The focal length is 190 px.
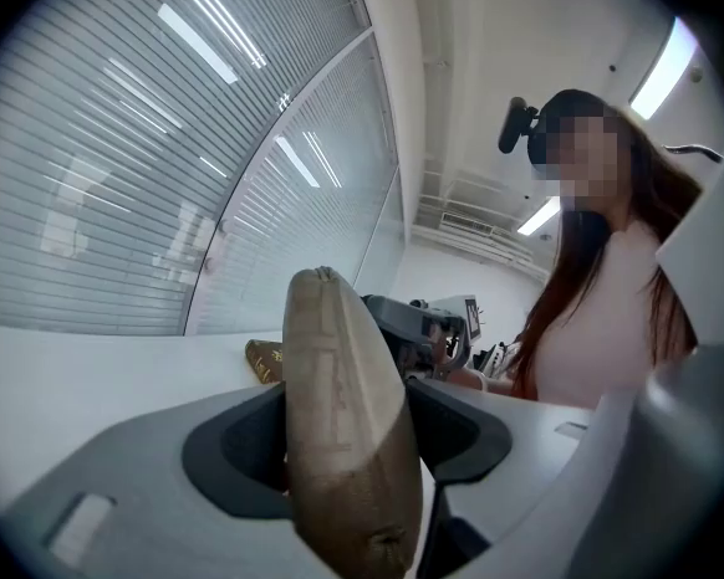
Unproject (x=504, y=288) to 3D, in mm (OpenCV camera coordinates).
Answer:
(2869, -17, 3300)

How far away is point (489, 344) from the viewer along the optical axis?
3120 millimetres

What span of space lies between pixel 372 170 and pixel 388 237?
94.8 cm

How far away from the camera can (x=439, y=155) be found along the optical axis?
2.321m

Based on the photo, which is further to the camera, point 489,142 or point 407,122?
point 489,142

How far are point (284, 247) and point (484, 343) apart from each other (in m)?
3.791

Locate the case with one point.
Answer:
(334, 400)

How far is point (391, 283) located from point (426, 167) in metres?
2.009

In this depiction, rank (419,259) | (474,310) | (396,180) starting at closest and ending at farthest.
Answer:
(474,310) < (396,180) < (419,259)

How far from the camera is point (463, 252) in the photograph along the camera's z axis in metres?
3.561

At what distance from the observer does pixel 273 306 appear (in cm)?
66.3

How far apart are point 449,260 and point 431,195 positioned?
1302mm

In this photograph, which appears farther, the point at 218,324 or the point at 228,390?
the point at 218,324

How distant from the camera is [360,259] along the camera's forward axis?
136.8 centimetres

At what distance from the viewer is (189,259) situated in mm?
331

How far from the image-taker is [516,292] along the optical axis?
10.654ft

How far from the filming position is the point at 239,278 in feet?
1.591

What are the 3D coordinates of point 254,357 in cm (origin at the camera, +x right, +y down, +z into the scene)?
(-23.0, 14.6, 35.4)
